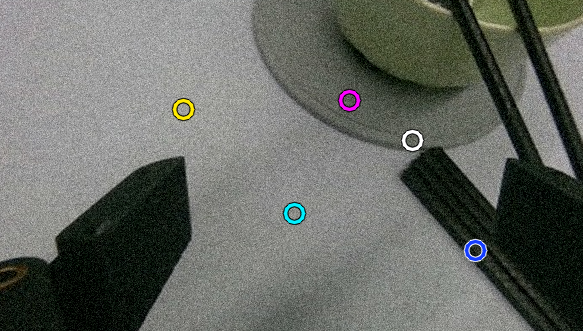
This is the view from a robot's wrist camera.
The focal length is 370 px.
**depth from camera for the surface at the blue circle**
Approx. 15.2 cm

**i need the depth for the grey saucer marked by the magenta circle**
Approx. 17.8 cm

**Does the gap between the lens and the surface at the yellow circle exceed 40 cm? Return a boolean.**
False

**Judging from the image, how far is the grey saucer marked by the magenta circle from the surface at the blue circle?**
Approx. 8.7 cm

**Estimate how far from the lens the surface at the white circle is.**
Approx. 17.2 cm

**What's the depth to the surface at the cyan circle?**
Approx. 15.5 cm

